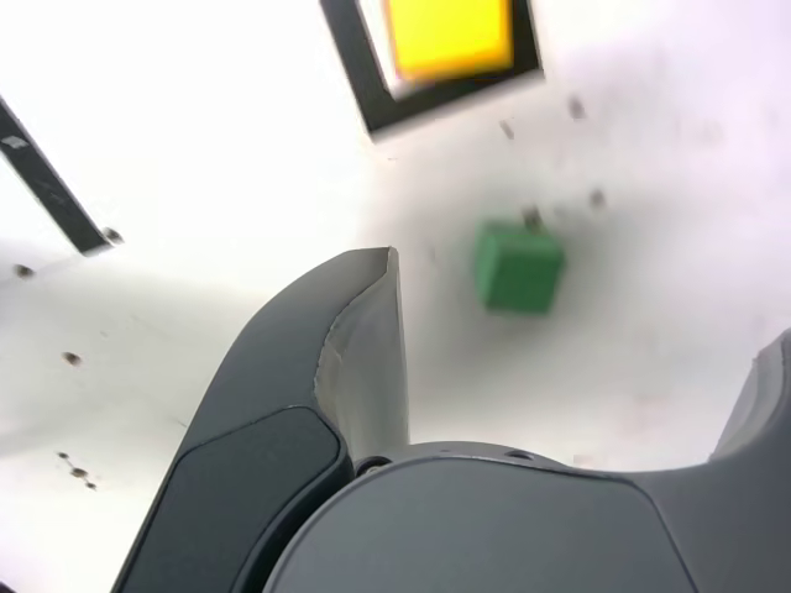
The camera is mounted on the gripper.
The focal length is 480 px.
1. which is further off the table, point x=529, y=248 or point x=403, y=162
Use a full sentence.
The one that's higher is point x=529, y=248.
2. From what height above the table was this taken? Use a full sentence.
The lens's height over the table is 27.3 centimetres.
